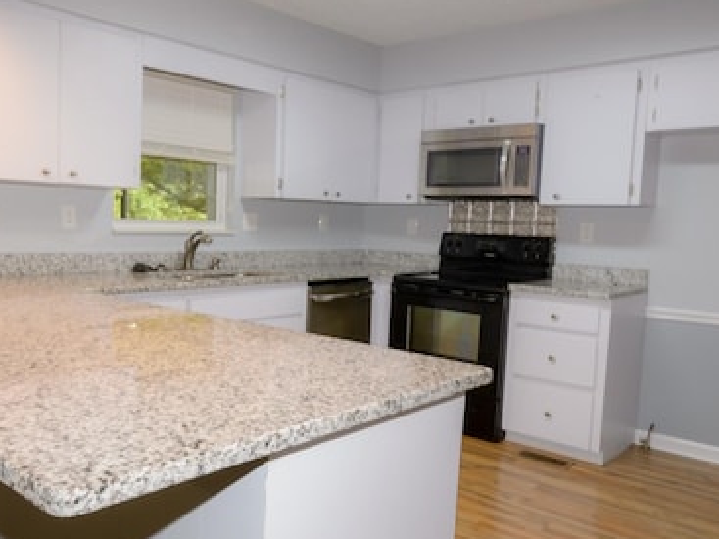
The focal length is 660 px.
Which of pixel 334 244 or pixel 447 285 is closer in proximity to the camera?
pixel 447 285

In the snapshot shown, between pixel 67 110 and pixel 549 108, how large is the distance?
104 inches

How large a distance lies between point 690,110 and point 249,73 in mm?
2305

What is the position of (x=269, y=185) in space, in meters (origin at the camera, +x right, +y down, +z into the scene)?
(-0.56, -0.51, 4.02)

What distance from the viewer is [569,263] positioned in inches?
166

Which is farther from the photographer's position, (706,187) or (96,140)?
(706,187)

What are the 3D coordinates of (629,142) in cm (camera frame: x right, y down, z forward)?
(142, -68, 376)

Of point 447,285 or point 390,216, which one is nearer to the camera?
point 447,285

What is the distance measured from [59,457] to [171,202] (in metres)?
3.24

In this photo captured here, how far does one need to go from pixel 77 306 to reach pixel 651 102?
3.11m

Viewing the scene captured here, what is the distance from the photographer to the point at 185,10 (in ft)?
10.9

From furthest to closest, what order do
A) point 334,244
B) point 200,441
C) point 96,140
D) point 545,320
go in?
point 334,244
point 545,320
point 96,140
point 200,441

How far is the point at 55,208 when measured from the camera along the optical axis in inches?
122

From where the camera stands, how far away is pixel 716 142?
3.77 m

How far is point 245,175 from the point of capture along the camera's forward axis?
411cm

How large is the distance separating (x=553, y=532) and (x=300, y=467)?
81.4 inches

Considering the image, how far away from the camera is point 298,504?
1.00 meters

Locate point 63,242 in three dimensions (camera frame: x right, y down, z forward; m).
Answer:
(-1.48, -0.14, 3.14)

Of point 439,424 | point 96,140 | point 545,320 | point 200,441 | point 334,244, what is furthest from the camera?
point 334,244

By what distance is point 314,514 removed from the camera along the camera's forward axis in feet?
3.41

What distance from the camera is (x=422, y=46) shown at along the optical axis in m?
4.47

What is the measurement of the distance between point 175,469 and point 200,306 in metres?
2.50

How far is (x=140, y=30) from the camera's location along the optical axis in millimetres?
3140
